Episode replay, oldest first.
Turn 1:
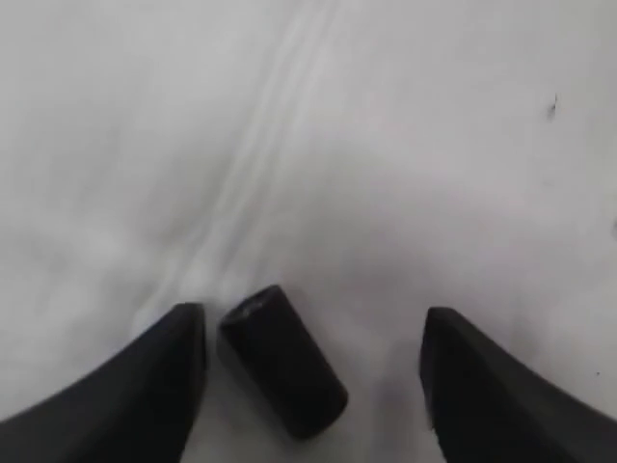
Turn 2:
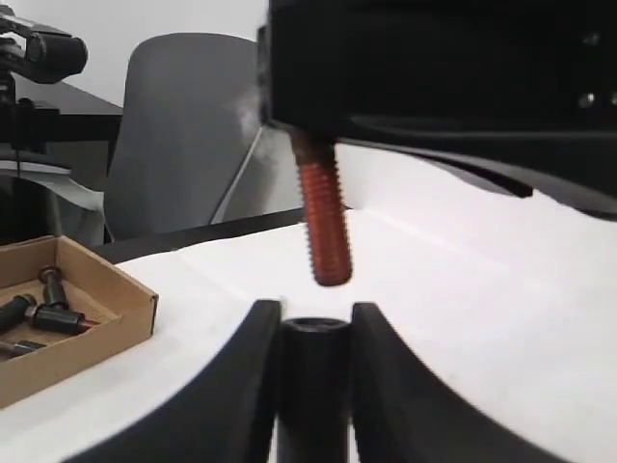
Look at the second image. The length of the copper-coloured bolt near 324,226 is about 2.8cm.
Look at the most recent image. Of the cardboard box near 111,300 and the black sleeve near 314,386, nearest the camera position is the black sleeve.
